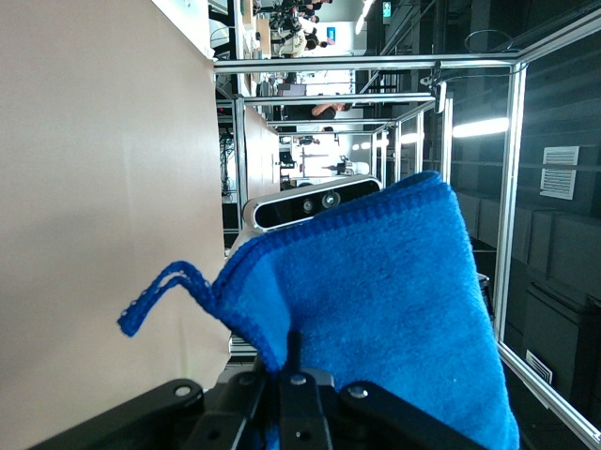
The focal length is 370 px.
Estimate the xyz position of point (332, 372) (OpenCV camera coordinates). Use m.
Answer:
(0.013, 0.062, 0.158)

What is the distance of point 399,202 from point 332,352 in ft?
0.233

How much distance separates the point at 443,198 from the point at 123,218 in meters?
0.685

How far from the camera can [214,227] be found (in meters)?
1.392

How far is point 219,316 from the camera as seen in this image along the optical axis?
0.122m

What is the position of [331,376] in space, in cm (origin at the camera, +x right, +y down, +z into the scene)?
(1.1, 5.9, 14.5)

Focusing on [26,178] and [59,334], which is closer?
[26,178]

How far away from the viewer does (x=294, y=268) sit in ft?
0.494

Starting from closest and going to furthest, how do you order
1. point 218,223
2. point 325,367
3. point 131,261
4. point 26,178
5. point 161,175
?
point 325,367 → point 26,178 → point 131,261 → point 161,175 → point 218,223

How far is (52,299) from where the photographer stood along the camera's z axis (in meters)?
0.503

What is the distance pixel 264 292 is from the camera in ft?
0.458

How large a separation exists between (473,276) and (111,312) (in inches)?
25.80

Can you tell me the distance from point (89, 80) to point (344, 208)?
25.04 inches

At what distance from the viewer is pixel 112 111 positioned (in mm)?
678

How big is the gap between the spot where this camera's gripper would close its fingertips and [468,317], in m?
0.090

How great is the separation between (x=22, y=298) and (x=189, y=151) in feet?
2.467

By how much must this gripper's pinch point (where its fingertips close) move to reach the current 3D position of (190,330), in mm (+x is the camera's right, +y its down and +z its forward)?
(-323, 237, 904)

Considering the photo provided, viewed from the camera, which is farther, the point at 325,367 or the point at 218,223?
the point at 218,223

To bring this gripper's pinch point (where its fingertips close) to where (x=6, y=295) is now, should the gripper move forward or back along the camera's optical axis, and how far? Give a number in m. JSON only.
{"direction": "forward", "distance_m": 0.263}

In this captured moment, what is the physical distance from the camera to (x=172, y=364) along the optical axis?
3.041 feet

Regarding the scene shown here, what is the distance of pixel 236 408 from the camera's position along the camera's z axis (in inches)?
4.13

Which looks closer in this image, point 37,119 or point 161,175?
point 37,119

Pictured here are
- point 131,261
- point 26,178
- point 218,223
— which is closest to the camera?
point 26,178

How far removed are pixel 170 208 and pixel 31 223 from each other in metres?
0.481

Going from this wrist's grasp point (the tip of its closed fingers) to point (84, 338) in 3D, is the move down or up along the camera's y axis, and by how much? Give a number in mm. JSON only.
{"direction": "down", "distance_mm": 113}

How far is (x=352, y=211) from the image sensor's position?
6.20 inches

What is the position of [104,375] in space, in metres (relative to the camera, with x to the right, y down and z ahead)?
(-0.344, 0.254, 0.624)
